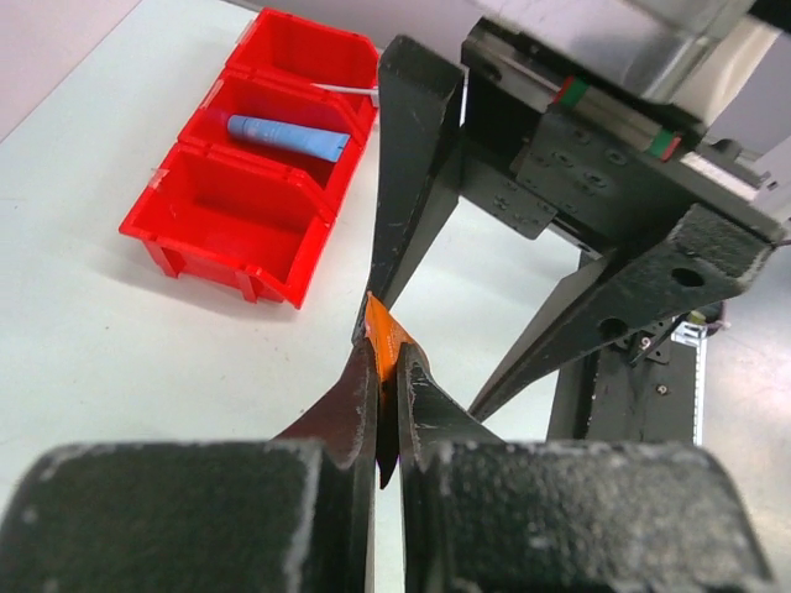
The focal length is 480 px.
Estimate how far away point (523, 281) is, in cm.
58.6
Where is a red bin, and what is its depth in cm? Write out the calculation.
Pixel: (235, 241)
Opposite edges: (186, 123), (347, 189)
Apparent span = √((347 - 186)² + (189 - 123)²) = 174 px
True span ≈ 18.4 cm
Depth = focal length × true span / apparent span = 480 × 18.4 / 174 = 50.8 cm
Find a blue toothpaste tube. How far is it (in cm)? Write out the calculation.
Pixel: (291, 134)
Opposite edges: (227, 127), (343, 148)
Apparent span = √((343 - 227)² + (148 - 127)²) = 118 px
True span ≈ 14.6 cm
Depth = focal length × true span / apparent span = 480 × 14.6 / 118 = 59.4 cm
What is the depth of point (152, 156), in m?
0.586
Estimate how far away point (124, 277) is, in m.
0.515
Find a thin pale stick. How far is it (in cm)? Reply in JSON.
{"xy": [344, 89], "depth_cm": 61.7}
